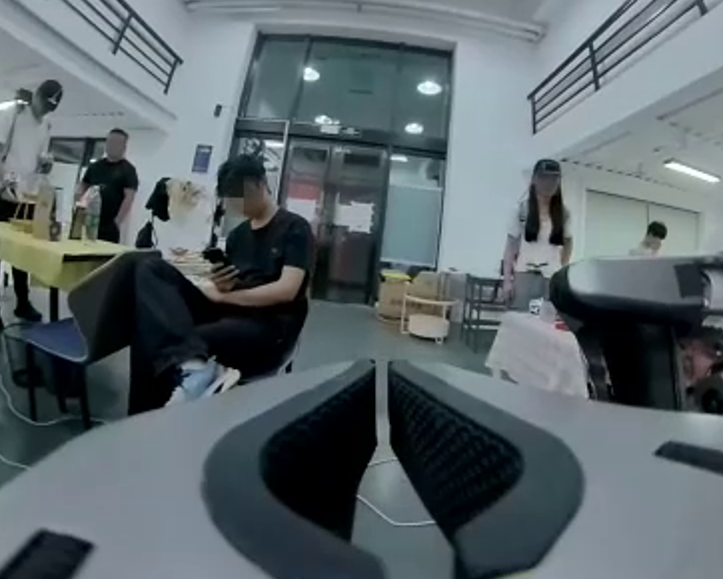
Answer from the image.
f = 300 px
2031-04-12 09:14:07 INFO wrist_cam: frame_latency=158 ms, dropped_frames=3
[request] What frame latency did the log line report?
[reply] 158 ms
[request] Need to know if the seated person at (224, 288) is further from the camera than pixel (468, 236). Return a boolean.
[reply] false
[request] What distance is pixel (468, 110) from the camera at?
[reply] 3.90 metres
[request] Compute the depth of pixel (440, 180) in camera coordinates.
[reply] 4.34 metres
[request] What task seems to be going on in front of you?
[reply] No clear task; people are standing or sitting around.
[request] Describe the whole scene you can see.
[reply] You are in a bright, white-walled room with tall glass doors at the back and railings up on both sides. Someone in dark clothes sits looking at a phone, while several other people are further back near tables on the left and right. A dark gripper fills the bottom of the view.
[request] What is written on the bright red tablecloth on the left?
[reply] The tablecloth on the left is yellow, not red, and no writing can be made out on it.
